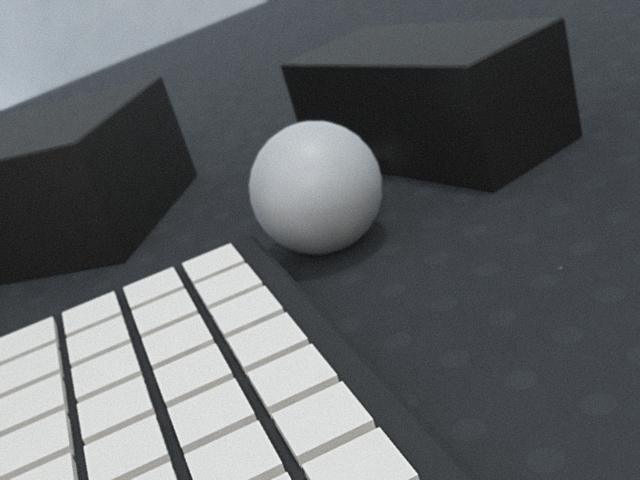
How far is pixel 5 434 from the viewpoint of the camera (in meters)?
0.191

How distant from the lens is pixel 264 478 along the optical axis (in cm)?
15.1

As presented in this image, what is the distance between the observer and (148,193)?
0.337 m

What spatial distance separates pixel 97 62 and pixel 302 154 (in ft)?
14.414

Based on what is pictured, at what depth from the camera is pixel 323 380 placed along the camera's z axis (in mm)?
172

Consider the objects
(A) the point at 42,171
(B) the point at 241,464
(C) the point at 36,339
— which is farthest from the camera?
(A) the point at 42,171

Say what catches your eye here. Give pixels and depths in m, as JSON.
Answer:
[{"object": "block", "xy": [446, 97], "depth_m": 0.270}, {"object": "box", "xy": [87, 179], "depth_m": 0.297}]

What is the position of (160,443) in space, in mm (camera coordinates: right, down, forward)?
(-33, 42, 168)

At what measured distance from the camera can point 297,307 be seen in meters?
0.210

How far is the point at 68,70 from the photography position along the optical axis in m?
4.474

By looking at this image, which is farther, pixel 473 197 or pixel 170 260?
pixel 170 260

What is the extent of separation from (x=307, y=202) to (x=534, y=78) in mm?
93

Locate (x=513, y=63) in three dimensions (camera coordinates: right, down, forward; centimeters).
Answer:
(6.4, -5.8, 26.9)

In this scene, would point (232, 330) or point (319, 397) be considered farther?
point (232, 330)

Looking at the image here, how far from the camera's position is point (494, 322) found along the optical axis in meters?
0.205

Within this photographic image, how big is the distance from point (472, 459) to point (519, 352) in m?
0.036

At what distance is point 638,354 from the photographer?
178mm
